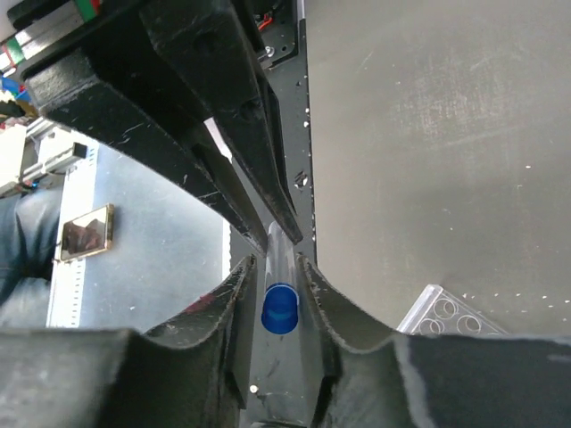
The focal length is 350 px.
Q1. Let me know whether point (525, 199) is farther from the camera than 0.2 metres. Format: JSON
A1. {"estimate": true}

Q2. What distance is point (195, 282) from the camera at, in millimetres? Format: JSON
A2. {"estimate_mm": 449}

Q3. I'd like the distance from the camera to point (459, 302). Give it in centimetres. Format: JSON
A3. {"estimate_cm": 27.6}

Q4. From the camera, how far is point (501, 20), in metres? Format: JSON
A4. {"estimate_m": 0.298}

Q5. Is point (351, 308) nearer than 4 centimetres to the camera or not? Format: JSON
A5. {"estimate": false}

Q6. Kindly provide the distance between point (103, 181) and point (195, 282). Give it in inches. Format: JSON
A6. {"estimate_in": 12.7}

